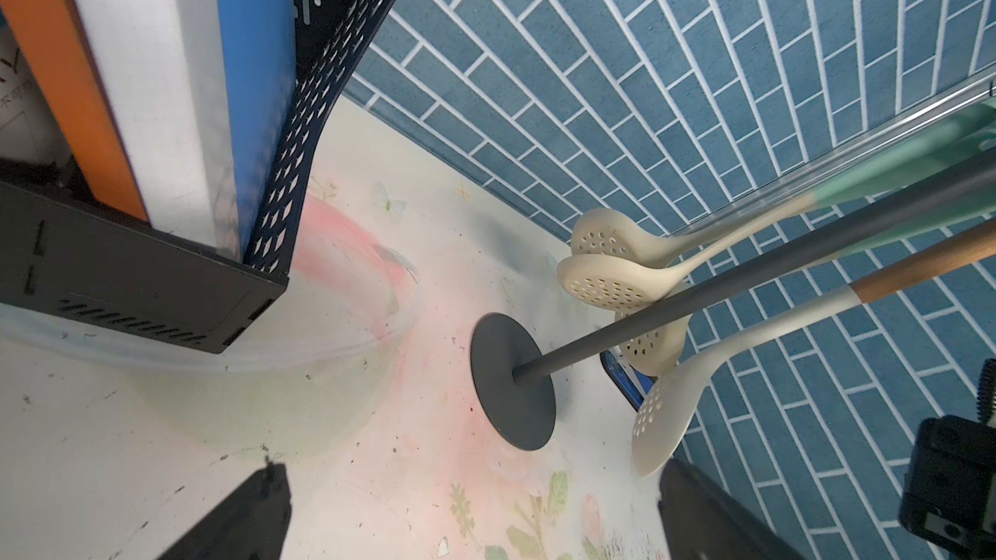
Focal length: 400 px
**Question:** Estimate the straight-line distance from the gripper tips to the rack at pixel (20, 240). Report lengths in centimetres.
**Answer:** 18.8 centimetres

